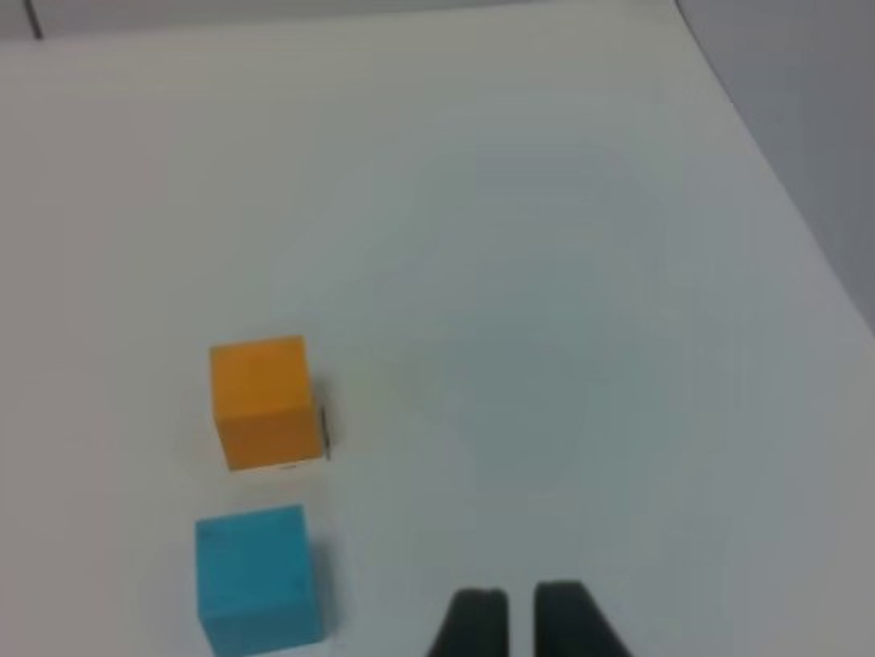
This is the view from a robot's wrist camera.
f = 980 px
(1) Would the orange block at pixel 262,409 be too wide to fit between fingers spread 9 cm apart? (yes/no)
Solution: No
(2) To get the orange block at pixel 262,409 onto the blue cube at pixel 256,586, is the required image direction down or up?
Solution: Down
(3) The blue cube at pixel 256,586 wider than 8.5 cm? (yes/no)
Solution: No
